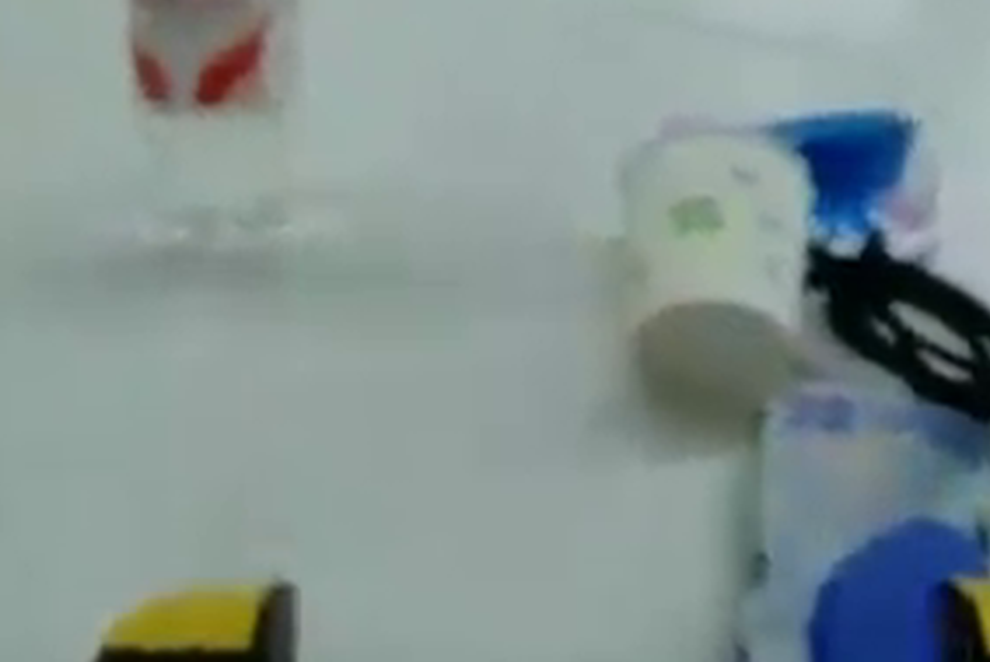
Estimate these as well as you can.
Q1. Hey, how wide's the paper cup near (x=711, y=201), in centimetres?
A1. Probably around 5.6cm.

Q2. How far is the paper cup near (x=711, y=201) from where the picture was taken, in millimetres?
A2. About 246mm.

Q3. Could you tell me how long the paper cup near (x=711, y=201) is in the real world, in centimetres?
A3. Approximately 9.5cm.

